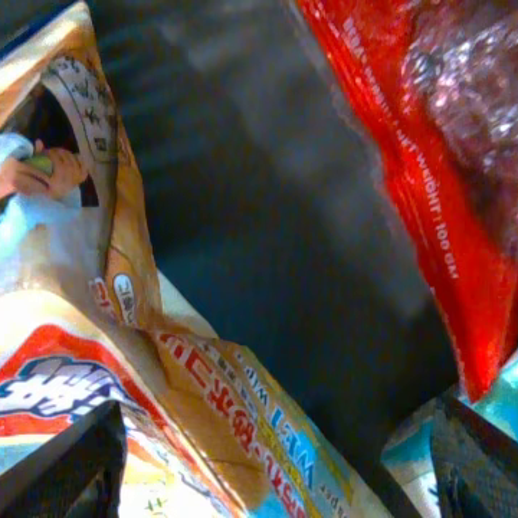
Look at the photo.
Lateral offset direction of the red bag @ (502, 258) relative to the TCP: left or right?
right
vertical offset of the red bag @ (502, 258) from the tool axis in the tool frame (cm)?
up 3.0
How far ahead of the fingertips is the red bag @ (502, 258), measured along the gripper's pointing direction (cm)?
1.6
